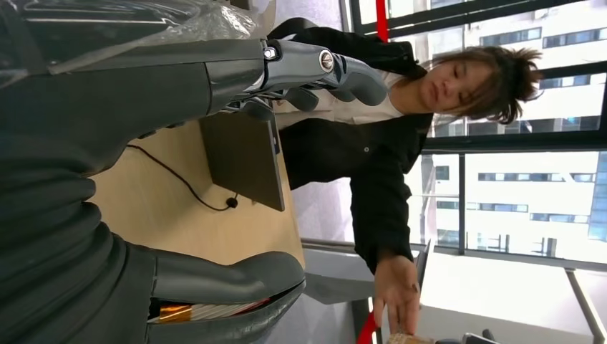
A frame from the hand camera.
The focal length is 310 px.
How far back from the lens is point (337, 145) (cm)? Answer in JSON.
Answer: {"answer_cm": 86.3}
